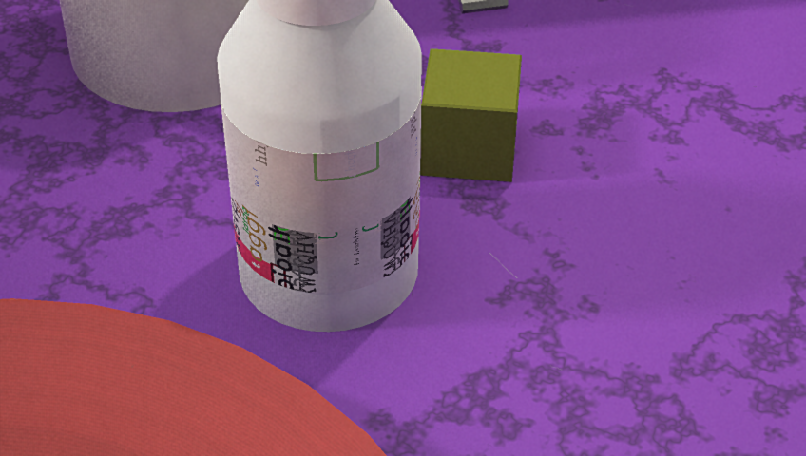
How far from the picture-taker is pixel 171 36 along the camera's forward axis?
1.436 ft

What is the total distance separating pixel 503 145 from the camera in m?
0.423

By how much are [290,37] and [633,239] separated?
0.132 m

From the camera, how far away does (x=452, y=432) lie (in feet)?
1.192

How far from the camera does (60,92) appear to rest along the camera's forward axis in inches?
18.29

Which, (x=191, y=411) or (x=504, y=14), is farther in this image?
(x=504, y=14)

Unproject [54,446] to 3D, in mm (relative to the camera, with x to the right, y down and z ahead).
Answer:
(-84, 53, 348)

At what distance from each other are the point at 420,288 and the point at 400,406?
0.043 meters

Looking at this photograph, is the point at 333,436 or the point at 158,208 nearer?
the point at 333,436

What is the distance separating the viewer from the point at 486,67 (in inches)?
16.88

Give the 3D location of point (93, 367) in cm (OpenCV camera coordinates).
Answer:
(-7.7, 3.5, 35.6)

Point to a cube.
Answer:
[470,115]

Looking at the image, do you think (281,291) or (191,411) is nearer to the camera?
(191,411)

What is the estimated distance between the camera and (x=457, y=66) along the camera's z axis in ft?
1.407

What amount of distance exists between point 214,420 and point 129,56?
14.5 centimetres

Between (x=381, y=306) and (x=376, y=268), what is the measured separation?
1.6 cm

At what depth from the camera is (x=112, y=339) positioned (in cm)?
35.9

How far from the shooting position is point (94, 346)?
1.177ft
